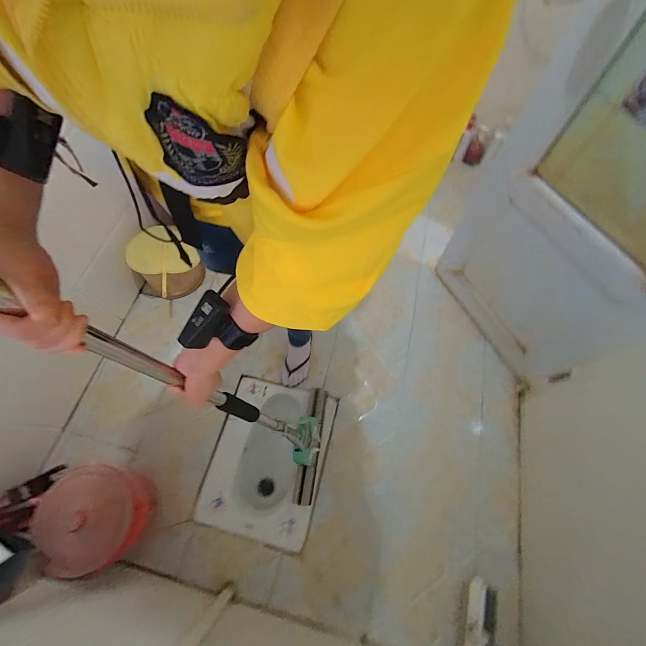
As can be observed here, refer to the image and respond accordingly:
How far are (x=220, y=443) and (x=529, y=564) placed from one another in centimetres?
101.3

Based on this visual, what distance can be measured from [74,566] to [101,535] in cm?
7.2

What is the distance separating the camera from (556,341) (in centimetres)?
94.2

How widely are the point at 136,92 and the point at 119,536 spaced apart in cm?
103.1

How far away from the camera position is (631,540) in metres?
0.709

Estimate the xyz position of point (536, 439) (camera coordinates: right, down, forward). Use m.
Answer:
(0.700, 0.383, 0.995)

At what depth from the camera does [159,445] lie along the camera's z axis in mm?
1076

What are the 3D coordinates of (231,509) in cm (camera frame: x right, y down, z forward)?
(-30.0, 61.4, 100.1)

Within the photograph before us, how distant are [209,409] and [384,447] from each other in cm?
65.0

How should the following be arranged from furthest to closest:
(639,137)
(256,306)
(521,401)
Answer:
(521,401) → (639,137) → (256,306)

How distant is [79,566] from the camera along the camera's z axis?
744mm

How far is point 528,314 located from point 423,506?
707mm

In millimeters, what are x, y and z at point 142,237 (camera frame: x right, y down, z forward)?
(-658, -311, 1107)

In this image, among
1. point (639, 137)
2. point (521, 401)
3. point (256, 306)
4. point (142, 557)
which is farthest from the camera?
point (521, 401)

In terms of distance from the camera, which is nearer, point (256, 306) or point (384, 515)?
point (256, 306)

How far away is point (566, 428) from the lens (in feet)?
3.010

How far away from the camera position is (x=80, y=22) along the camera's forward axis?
13.0 cm

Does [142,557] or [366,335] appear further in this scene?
[366,335]

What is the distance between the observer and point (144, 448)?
1070mm

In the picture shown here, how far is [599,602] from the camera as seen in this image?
71.2 centimetres

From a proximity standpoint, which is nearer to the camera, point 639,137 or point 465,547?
point 639,137

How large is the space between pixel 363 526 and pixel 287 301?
1.006 m

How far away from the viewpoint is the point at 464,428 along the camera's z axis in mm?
1105
